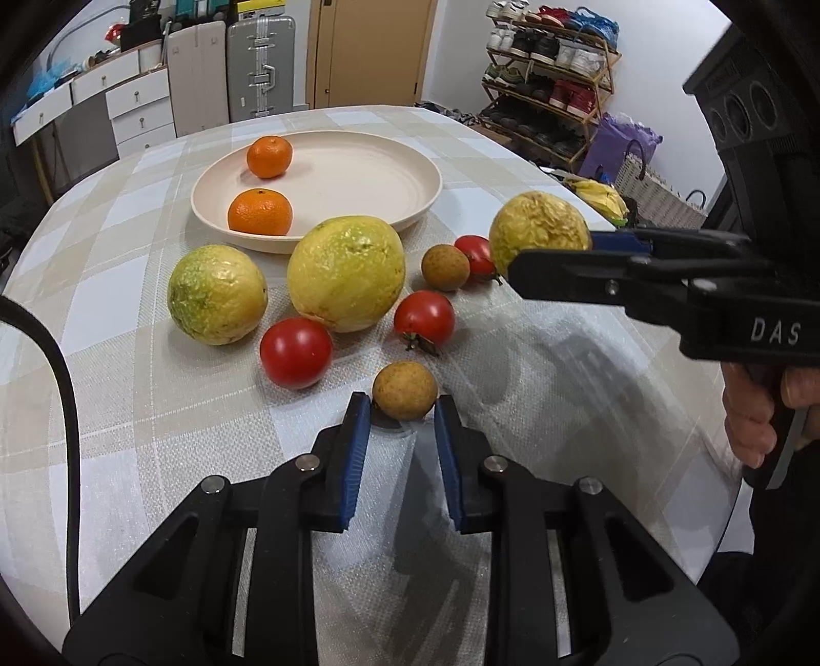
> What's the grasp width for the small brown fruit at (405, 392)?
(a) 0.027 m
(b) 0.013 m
(a) 0.027 m
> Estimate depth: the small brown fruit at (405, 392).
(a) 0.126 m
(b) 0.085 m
(a) 0.126 m
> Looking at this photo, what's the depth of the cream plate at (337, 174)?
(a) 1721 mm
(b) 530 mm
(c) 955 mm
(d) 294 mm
(d) 294 mm
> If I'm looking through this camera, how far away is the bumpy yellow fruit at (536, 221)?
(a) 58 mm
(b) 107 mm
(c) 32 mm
(b) 107 mm
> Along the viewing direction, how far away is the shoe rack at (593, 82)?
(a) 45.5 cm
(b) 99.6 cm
(b) 99.6 cm
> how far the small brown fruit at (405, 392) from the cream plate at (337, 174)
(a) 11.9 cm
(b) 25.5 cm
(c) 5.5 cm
(b) 25.5 cm
